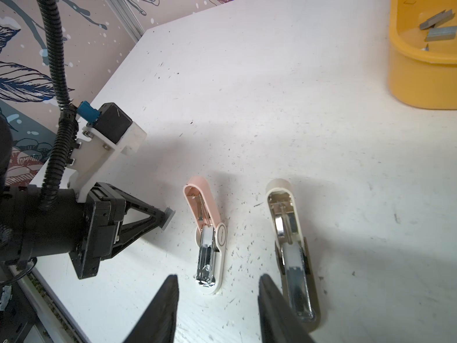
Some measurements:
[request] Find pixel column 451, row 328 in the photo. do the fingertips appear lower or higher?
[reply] Higher
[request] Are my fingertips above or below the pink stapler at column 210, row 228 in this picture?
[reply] Below
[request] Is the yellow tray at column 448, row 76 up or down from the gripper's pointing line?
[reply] Up
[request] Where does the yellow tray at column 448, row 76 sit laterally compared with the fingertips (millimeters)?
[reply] Right by 189 millimeters
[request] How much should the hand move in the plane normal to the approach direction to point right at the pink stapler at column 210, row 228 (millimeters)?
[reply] Left by 6 millimeters and down by 59 millimeters
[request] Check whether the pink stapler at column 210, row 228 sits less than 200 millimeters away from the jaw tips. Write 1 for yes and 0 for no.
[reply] 1
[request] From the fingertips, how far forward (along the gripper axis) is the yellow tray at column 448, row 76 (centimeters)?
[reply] 11.0 centimeters
